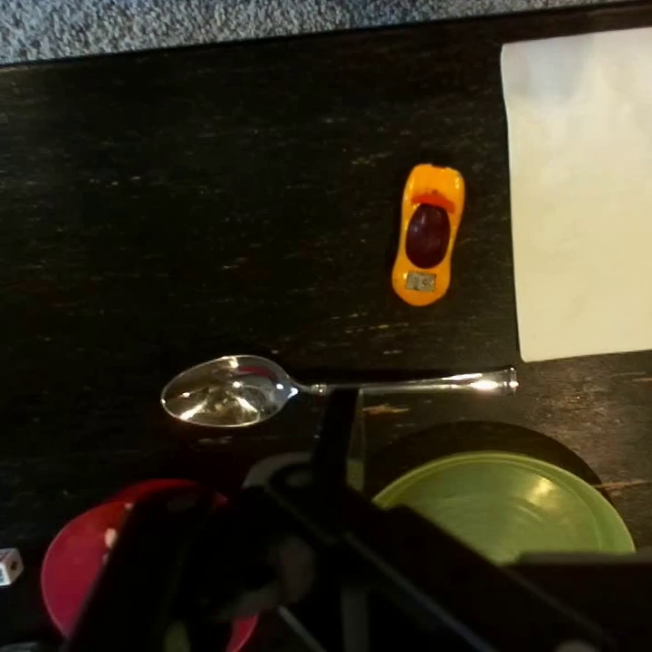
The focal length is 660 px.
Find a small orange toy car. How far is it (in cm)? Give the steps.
Position in the image: (436, 191)
Opposite edges: (415, 305), (439, 167)
Apparent size = √((439 - 415)² + (305 - 167)²) = 140 px
Real size ≈ 7.2 cm
Distance from the camera = focal length × real size / apparent size = 660 × 7.2 / 140 = 33.9 cm
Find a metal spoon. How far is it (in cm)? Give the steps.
Position in the image: (234, 390)
Opposite edges: (162, 391), (513, 391)
Apparent size = 513 - 162 = 351 px
Real size ≈ 19.6 cm
Distance from the camera = focal length × real size / apparent size = 660 × 19.6 / 351 = 36.9 cm
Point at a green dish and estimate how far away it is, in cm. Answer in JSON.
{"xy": [516, 505], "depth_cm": 40.1}
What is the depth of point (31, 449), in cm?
39.0
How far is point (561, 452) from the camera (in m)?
0.392
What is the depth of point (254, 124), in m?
0.332
